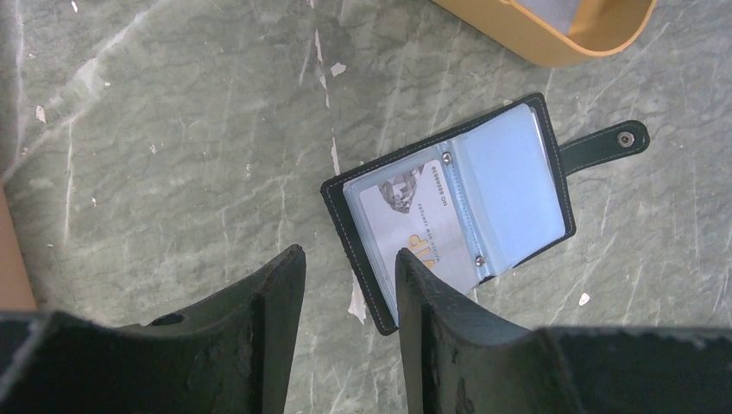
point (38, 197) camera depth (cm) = 17.7
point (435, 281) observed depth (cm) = 10.5
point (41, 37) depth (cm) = 16.9
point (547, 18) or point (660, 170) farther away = point (660, 170)
